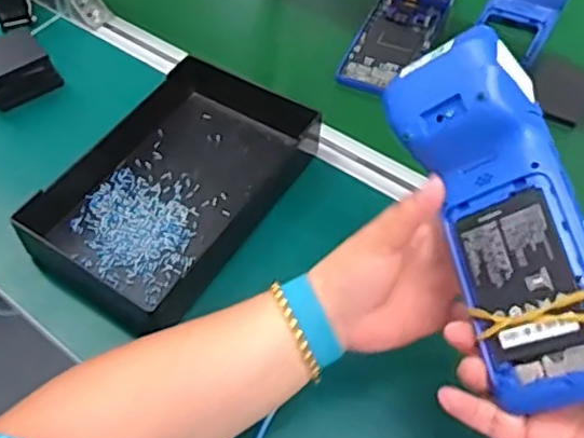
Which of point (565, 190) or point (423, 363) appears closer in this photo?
point (565, 190)

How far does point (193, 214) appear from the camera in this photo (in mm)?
613

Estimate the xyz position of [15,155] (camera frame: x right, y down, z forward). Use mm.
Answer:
(-287, -65, 672)

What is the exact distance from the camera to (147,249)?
588 millimetres

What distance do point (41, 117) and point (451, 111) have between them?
1.530 feet

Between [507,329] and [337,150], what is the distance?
332mm

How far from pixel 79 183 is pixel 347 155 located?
273mm

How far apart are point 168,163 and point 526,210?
35.4 centimetres

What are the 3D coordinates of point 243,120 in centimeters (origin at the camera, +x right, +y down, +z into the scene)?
(-5.1, -10.2, 68.8)

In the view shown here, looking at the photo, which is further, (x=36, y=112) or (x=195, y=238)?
(x=36, y=112)

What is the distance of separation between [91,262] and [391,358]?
262 mm

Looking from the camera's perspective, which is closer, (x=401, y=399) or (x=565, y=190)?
(x=565, y=190)

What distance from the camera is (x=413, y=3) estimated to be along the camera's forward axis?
0.801m

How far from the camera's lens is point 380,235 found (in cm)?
42.6

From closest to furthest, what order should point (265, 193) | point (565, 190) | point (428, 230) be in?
point (565, 190)
point (428, 230)
point (265, 193)

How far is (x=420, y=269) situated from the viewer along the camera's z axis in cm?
46.8

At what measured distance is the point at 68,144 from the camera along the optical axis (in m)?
0.691

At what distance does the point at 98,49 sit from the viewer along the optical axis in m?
0.806

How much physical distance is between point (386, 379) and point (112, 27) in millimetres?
535

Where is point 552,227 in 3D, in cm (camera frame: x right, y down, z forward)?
(14.7, 0.4, 40.3)

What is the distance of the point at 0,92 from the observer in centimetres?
67.7

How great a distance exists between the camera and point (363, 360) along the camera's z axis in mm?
545

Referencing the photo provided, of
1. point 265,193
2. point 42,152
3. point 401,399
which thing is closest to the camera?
point 401,399
